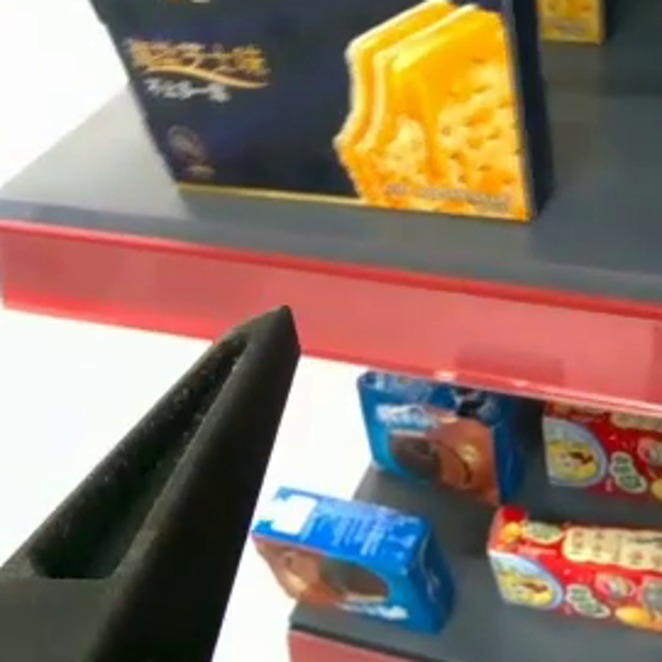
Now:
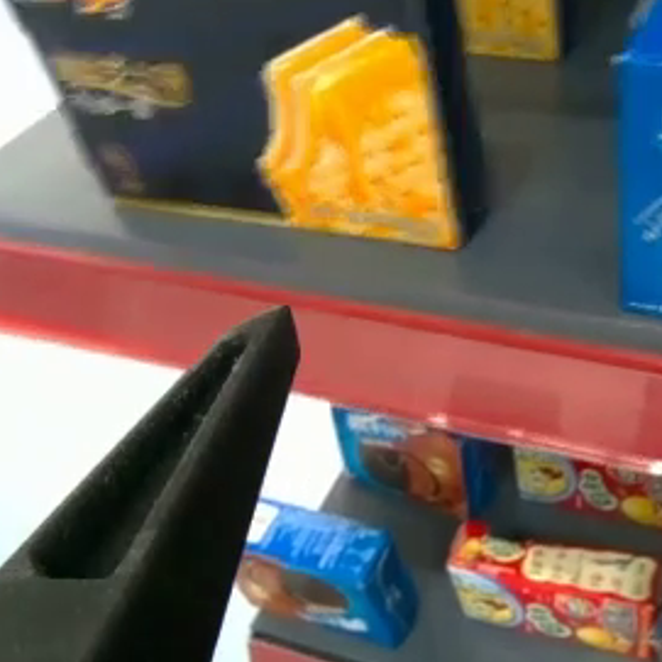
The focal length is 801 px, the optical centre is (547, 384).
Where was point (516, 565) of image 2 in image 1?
[556, 546]
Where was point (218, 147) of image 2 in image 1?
[290, 129]
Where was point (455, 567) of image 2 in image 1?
[495, 551]
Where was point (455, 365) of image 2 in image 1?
[536, 332]
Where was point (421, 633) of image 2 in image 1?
[459, 619]
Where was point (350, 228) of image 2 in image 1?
[423, 204]
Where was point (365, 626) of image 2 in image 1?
[404, 613]
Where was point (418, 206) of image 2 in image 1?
[494, 179]
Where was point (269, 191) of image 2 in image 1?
[344, 170]
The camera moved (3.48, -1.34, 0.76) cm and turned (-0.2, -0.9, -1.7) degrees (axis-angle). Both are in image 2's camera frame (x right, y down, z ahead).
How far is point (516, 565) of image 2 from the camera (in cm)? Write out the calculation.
Match in image 1: (556, 546)
Lens distortion: small
Without the rotation = (556, 546) rotated by (0.2, 0.9, 1.7) degrees = (564, 544)
Shift in x = 564 - 516 = 48 px
Pixels from centre = 564 - 547 = 17 px
Depth = (focal length × move right - pixels from centre × move ahead) / shift = (801 × 3.48 - 17 × 0.76) / 48 = (2787.48 - 12.92) / 48 = 2774.56 / 48 = 57.8 cm
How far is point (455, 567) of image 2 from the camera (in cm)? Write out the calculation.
Match in image 1: (495, 551)
Lens distortion: small
Without the rotation = (495, 551) rotated by (0.2, 0.9, 1.7) degrees = (503, 547)
Shift in x = 503 - 455 = 48 px
Pixels from centre = 503 - 547 = -44 px
Depth = (focal length × move right - pixels from centre × move ahead) / shift = (801 × 3.48 - (-44) × 0.76) / 48 = (2787.48 - (-33.44)) / 48 = 2820.92 / 48 = 58.8 cm
